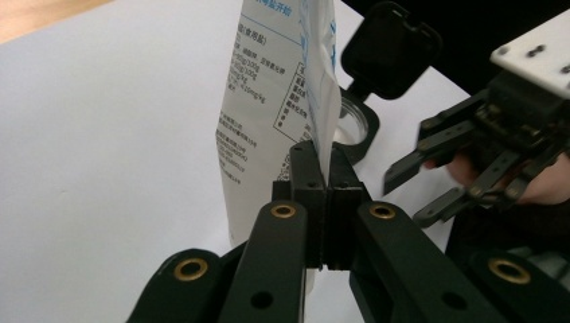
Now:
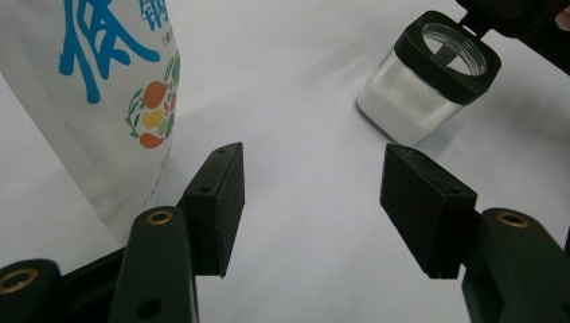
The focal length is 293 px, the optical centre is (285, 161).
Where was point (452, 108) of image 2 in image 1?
hidden
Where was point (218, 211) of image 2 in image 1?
on the gripper
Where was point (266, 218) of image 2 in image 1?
hidden
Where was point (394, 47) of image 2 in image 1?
hidden
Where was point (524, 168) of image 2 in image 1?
[418, 187]
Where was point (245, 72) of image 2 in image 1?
[172, 145]
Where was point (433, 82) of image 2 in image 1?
hidden
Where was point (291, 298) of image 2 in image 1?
out of view
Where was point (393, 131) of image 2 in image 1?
hidden
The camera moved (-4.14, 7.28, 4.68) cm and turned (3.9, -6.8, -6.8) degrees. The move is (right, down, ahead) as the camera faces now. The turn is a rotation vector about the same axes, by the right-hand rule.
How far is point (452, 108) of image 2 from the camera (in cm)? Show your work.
In image 1: hidden, so can't triangulate
Depth ≈ 21.7 cm
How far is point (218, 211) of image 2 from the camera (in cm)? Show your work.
In image 1: it moves with the camera, so can't triangulate
Depth ≈ 7.4 cm
